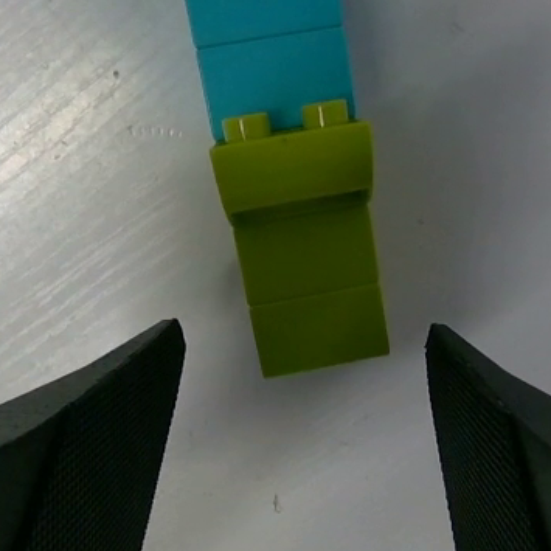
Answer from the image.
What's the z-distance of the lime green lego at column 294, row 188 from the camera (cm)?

Around 13 centimeters.

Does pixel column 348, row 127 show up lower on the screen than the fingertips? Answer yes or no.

No.

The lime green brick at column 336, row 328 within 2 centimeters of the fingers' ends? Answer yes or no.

Yes.

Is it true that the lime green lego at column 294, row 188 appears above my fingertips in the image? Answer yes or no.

Yes.

